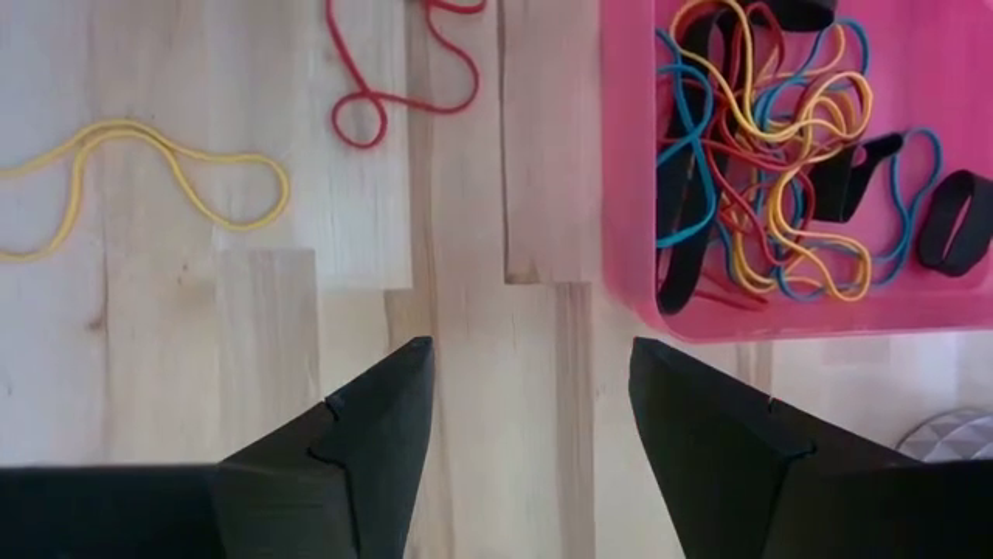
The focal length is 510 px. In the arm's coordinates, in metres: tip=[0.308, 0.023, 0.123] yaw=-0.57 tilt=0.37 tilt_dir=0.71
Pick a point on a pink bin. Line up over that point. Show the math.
Pink bin: at (928, 36)
Where the gripper would land: (484, 315)
Gap right in the image ≈ 0.249 m
Gap up in the image ≈ 0.153 m
Image right, in the arm's axes = (cos(yaw), sin(yaw)) = (cos(-0.57), sin(-0.57)) = (0.842, -0.540)
Image up, in the arm's axes = (-sin(yaw), cos(yaw)) = (0.540, 0.842)
Move = gap right × image right + gap up × image up = 0.249 × (0.842, -0.540) + 0.153 × (0.540, 0.842) = (0.292, -0.006) m
Target = tip + move = (0.308, 0.023) + (0.292, -0.006) = (0.600, 0.017) m
Length of the move = √(0.292² + (-0.006)²) = 0.292 m
Already lined up (within 0.02 m)? 0.292 ≥ 0.02, so no
